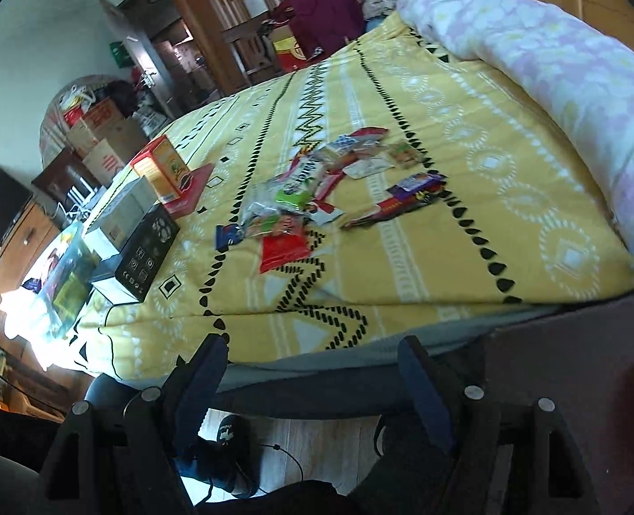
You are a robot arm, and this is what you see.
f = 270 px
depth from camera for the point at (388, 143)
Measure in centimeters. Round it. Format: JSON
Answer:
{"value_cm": 44}
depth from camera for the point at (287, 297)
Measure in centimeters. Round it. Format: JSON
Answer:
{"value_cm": 28}
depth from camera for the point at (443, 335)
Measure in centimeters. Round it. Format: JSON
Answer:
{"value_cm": 22}
